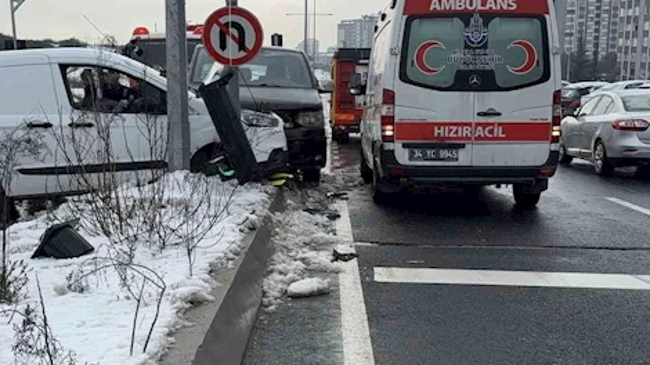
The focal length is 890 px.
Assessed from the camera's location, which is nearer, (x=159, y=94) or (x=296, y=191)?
(x=159, y=94)

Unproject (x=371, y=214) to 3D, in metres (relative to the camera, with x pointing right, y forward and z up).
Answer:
(0.54, 10.44, -0.38)

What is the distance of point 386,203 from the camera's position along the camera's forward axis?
11.3 metres

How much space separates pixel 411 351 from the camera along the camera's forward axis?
5.19 m

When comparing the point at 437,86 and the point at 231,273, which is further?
the point at 437,86

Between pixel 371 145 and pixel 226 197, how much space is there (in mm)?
3447

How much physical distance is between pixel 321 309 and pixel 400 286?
0.93 m

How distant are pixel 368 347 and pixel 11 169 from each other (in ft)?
15.6

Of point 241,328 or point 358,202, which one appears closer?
point 241,328

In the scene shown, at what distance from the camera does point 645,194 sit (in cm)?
1285

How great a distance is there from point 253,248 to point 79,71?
3664 mm

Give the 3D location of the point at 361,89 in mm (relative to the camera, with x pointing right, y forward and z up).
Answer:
(550, 13464, 1406)

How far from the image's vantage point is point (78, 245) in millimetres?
6000

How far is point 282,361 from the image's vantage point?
4.97m

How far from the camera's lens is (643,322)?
5857 millimetres

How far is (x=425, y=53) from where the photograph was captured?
1025 centimetres

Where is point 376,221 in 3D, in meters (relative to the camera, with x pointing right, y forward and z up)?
(0.58, 9.94, -0.44)

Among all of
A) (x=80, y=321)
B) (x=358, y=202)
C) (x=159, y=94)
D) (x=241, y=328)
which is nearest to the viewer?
(x=80, y=321)

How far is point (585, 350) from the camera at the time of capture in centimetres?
525

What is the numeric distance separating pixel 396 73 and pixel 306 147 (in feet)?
7.92

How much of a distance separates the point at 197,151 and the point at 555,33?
14.0 feet

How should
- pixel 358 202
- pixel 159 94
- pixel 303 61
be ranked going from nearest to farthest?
pixel 159 94
pixel 358 202
pixel 303 61

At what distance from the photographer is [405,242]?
8.72 m
